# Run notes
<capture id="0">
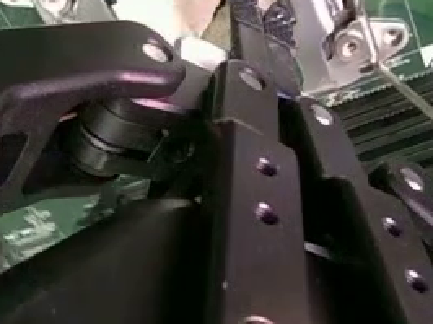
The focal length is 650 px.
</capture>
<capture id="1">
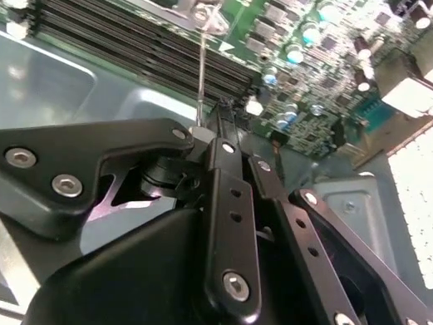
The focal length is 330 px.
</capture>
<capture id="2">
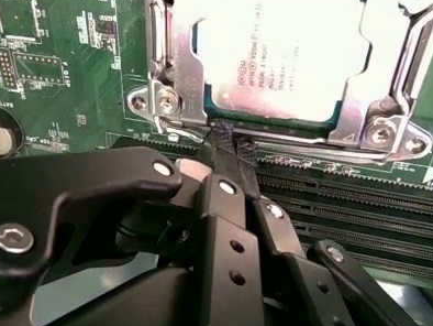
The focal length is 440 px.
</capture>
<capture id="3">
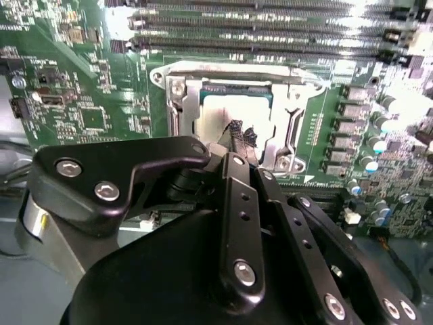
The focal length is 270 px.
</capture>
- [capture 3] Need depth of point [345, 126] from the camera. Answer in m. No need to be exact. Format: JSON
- {"value_m": 0.16}
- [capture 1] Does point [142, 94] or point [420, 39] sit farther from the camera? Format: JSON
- {"value": "point [142, 94]"}
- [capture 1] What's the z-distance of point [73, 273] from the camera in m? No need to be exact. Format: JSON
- {"value_m": 0.06}
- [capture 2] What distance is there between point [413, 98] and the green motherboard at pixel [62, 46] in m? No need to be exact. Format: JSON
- {"value_m": 0.12}
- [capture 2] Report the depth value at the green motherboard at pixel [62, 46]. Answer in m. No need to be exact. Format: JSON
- {"value_m": 0.15}
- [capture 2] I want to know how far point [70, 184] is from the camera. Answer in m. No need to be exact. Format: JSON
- {"value_m": 0.09}
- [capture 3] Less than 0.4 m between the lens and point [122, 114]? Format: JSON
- {"value": true}
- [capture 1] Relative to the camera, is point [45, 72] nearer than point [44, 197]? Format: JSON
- {"value": false}
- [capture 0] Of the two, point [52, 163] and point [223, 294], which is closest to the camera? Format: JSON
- {"value": "point [223, 294]"}
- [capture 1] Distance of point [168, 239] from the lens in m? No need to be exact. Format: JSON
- {"value_m": 0.08}
